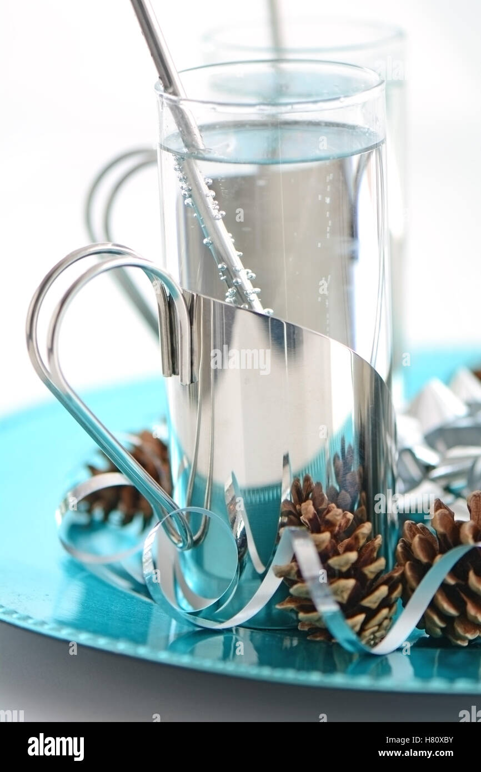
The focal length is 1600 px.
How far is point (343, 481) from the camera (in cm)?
43.3
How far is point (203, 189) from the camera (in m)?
0.42
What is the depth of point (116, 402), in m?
0.61
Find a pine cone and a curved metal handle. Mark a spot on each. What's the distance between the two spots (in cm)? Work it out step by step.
Pine cone: pixel (340, 566), depth ≈ 41.5 cm
Curved metal handle: pixel (68, 391), depth ≈ 40.3 cm
Difference in the image plane ≈ 8.3 cm
Depth difference = 41.5 - 40.3 = 1.2 cm
Straight-line distance = √(difference in the image plane² + depth difference²) = √(8.3² + 1.2²) = 8.4 cm
